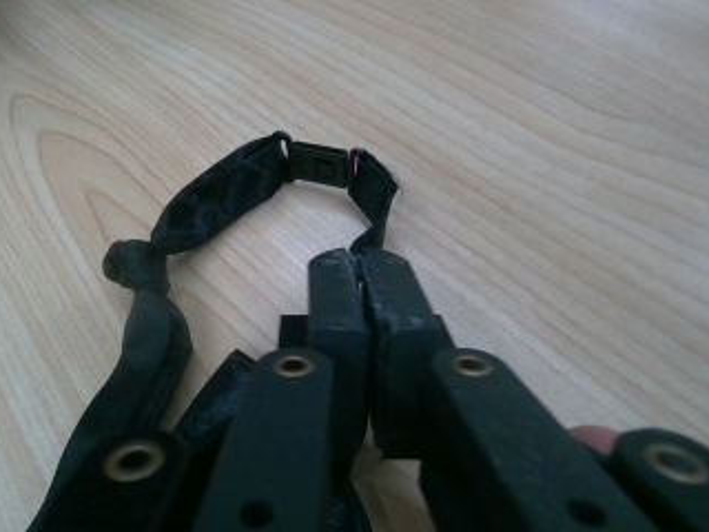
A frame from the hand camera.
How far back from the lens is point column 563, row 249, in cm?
12.3
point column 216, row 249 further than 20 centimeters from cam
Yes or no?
No
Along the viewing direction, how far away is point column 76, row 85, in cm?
17.0
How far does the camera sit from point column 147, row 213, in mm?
135
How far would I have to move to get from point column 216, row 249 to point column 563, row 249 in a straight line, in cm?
8.9
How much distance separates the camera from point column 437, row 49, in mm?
167
